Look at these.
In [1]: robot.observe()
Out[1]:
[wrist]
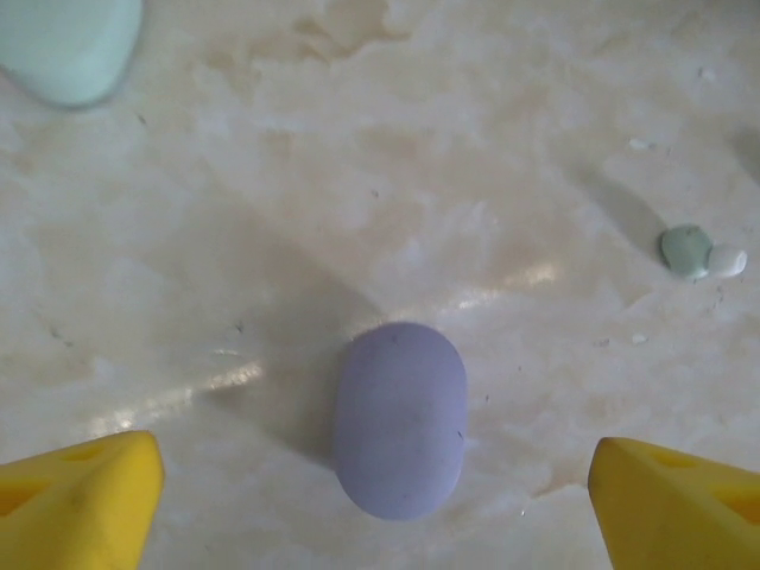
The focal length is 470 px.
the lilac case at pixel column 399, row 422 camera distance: 138 mm
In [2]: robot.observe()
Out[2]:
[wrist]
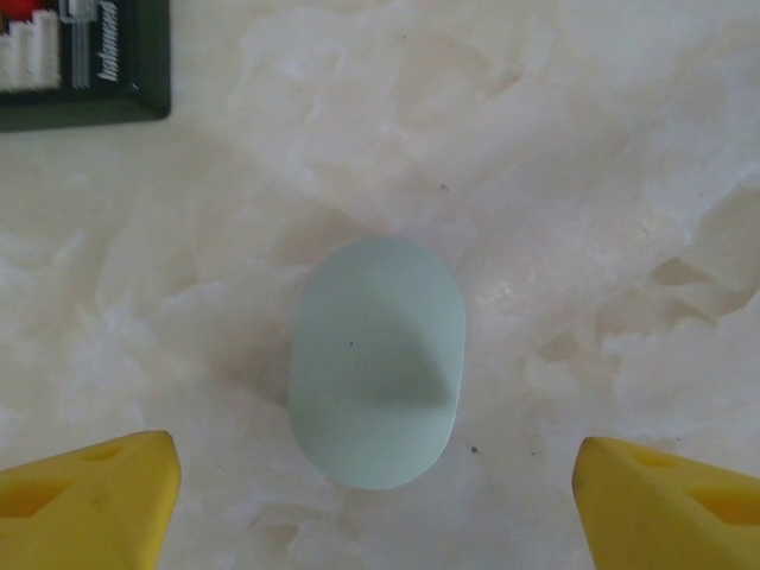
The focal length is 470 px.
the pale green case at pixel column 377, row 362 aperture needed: 40 mm
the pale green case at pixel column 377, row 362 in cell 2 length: 59 mm
